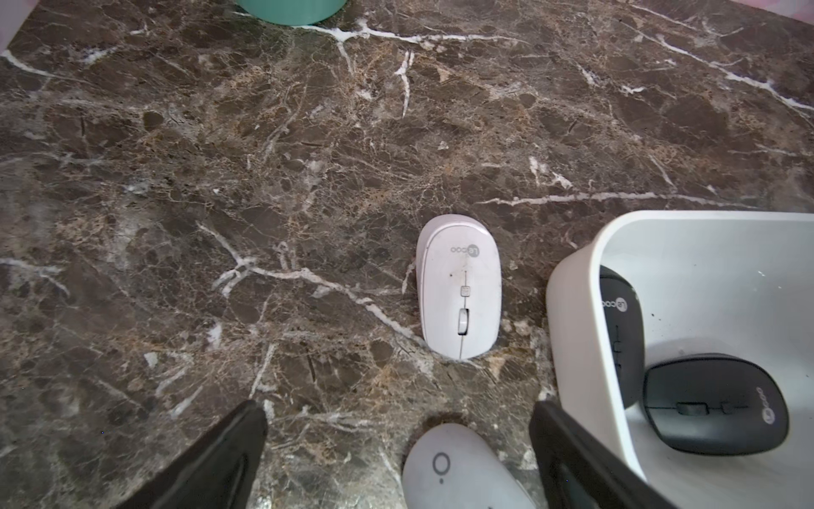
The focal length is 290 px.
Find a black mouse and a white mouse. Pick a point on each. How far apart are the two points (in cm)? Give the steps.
Black mouse: pixel (713, 404), depth ≈ 18.4 cm
White mouse: pixel (456, 250), depth ≈ 19.5 cm
Gap across the image ≈ 18.9 cm
Depth gap = 19.5 - 18.4 = 1.1 cm
Distance = sqrt(gap across the image^2 + depth gap^2) = sqrt(18.9^2 + 1.1^2) = 18.9 cm
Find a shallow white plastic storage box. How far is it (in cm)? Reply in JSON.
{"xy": [719, 271], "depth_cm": 21.1}
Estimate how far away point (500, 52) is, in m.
0.287
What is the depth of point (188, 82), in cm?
24.0
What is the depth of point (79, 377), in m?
0.177
